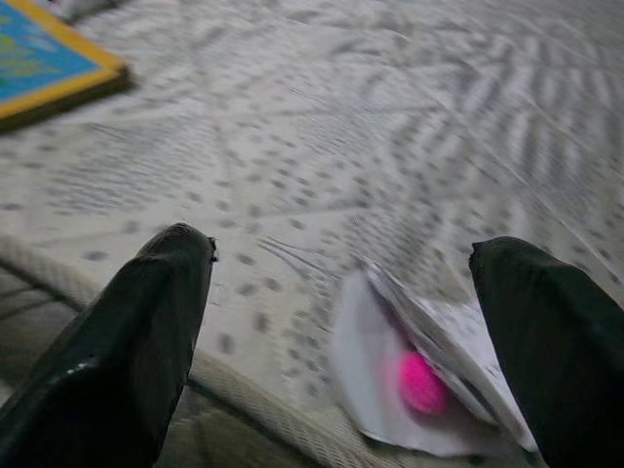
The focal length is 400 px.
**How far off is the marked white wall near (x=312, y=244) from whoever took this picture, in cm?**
can't see any marked white wall

